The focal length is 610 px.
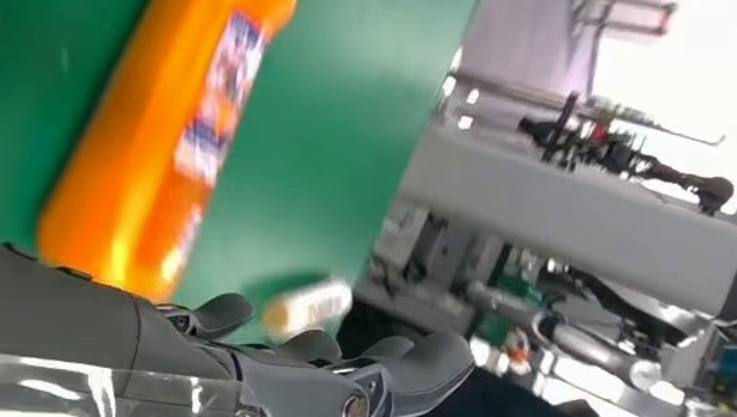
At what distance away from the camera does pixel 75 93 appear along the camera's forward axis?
0.330 metres

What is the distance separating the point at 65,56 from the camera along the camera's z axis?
1.036ft

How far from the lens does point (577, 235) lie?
146.3cm

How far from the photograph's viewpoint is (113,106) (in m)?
0.336

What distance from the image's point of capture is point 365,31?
0.631 m

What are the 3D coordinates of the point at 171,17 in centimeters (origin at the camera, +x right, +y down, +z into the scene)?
(-11.2, -10.8, 33.9)

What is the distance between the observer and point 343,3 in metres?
0.569

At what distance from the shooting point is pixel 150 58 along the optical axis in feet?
1.107

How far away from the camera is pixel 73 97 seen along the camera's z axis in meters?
0.330

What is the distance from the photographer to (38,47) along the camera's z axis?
0.980ft

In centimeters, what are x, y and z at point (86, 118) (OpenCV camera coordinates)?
(-16.4, -5.2, 34.3)
